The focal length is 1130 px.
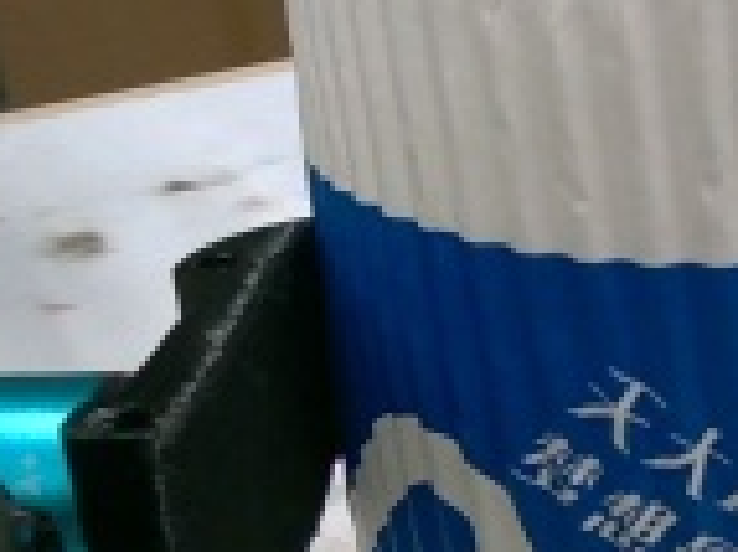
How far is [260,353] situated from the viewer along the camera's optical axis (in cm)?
8.4

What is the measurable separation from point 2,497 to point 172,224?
1.408 feet

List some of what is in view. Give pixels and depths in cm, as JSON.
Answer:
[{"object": "cup", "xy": [688, 384], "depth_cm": 7.1}]

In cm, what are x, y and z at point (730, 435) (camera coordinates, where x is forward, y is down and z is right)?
(7.1, 1.1, 2.4)

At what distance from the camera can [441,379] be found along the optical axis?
8.0 centimetres

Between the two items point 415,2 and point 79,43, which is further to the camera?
point 79,43

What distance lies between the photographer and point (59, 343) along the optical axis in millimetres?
410

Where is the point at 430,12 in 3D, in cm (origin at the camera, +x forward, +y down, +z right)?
(6.9, -1.6, 0.4)

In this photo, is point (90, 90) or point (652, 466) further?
point (90, 90)

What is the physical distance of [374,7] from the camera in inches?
2.86

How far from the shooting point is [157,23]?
2.01m

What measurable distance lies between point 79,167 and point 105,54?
1.50 meters

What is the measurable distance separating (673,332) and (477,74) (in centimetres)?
2.0

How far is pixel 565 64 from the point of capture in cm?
6.5

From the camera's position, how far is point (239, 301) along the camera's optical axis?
8.4 centimetres

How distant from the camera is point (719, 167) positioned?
0.07m
